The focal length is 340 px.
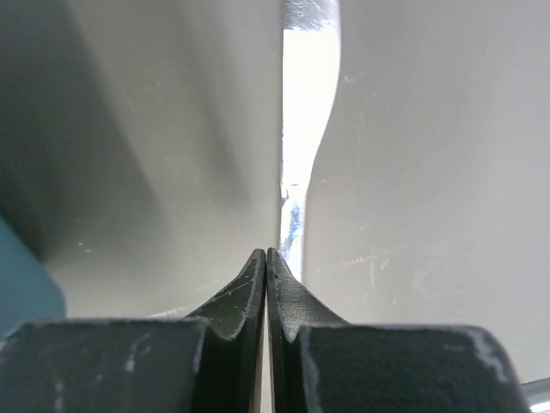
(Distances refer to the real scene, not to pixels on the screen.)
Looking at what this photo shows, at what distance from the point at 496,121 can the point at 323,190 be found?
0.296ft

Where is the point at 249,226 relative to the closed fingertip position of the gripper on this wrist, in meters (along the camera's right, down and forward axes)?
(-0.010, -0.011, 0.031)

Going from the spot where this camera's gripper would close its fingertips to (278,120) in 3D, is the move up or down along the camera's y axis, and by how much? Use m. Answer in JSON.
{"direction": "up", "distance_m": 0.060}

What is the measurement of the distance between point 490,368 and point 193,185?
0.490ft

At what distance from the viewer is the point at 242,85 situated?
0.144m

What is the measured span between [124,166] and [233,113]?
5.7 centimetres

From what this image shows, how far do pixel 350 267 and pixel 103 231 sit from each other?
0.454 ft

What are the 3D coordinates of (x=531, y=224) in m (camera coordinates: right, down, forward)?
(0.152, 0.009, 0.197)

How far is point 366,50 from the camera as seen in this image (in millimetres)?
142

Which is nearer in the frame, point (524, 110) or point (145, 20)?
point (145, 20)

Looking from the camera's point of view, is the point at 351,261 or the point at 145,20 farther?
the point at 351,261

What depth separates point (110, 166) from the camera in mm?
157

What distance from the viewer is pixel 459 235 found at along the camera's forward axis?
0.196m

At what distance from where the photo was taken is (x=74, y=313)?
20.0 cm

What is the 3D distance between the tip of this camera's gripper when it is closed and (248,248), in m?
0.039

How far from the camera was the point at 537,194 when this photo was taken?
186 millimetres

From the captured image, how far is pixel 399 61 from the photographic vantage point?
14.5cm

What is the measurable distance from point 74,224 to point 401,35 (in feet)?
0.583

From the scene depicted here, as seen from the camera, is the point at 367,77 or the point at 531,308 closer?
the point at 367,77

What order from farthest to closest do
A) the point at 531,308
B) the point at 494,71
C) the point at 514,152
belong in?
the point at 531,308, the point at 514,152, the point at 494,71

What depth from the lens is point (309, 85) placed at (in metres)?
0.147

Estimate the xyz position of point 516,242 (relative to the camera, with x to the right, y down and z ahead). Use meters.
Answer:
(0.147, 0.020, 0.202)

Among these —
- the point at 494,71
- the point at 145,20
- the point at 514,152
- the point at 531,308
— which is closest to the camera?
the point at 145,20

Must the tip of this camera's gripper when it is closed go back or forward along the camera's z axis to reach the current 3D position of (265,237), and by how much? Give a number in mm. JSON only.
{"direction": "forward", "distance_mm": 36}

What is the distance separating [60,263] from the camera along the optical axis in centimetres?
18.1

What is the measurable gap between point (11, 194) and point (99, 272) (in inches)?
2.25

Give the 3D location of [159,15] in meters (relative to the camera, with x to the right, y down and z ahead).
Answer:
(-0.045, -0.075, 0.129)
